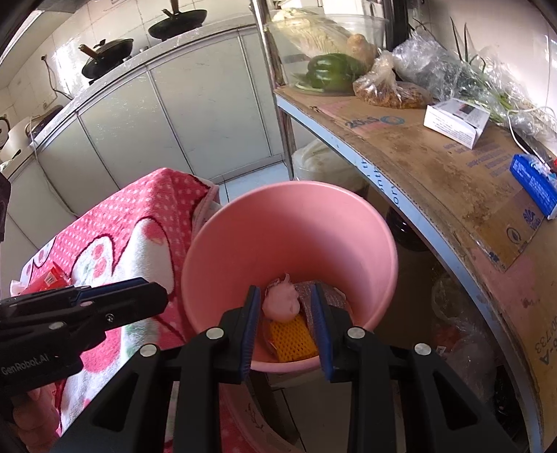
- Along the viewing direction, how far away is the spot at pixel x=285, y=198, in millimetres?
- The depth of the spot at pixel x=285, y=198 is 295 millimeters.
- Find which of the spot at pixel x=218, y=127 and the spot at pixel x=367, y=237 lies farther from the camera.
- For the spot at pixel x=218, y=127 versus the spot at pixel x=367, y=237, the deeper object is the spot at pixel x=218, y=127.
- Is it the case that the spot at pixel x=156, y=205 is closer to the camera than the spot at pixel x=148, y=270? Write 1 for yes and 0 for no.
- 0
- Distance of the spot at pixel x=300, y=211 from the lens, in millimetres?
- The spot at pixel x=300, y=211 sits 304 millimeters from the camera.
